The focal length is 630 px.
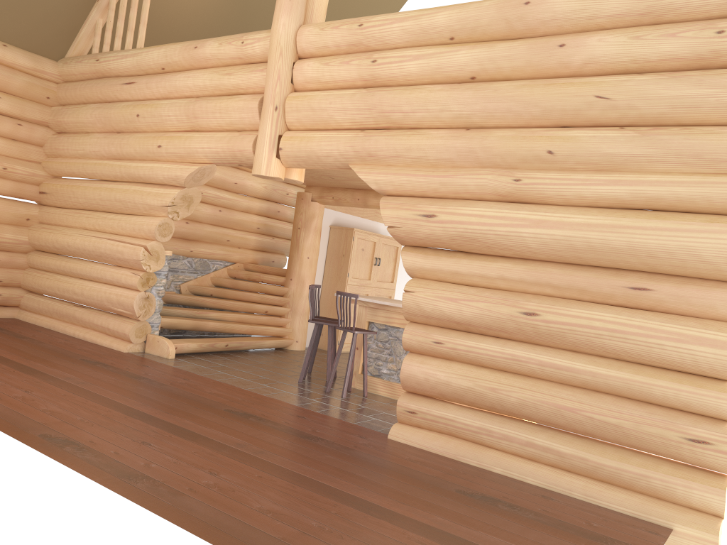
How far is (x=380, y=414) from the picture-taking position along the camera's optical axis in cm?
729

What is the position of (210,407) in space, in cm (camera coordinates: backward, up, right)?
(-650, -140, -158)

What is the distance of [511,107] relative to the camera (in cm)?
595

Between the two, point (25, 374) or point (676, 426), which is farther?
point (25, 374)

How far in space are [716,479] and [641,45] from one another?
3.58 meters

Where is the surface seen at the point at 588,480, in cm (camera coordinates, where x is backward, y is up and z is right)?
(-530, -175, 190)

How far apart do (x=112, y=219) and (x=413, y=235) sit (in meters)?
5.36

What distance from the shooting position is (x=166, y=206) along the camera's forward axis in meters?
8.89

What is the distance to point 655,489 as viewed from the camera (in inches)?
196

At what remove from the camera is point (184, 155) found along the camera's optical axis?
8605 millimetres

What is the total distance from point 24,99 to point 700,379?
34.3 feet

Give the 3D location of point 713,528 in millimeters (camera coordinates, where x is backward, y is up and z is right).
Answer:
(-4689, -1906, 2610)

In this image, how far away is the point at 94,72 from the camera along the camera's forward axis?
10.1 meters

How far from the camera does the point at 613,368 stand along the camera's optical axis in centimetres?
526

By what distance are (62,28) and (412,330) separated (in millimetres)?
8123

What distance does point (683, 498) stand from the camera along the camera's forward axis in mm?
4875

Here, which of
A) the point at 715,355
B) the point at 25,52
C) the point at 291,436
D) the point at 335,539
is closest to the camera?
the point at 335,539

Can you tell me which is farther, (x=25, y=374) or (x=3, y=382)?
(x=25, y=374)

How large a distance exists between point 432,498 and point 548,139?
328 centimetres

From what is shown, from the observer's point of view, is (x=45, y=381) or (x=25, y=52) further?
(x=25, y=52)

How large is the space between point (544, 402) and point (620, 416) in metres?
0.63

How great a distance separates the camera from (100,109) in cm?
977

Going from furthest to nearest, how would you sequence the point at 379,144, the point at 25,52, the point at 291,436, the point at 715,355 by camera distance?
the point at 25,52 > the point at 379,144 > the point at 291,436 > the point at 715,355
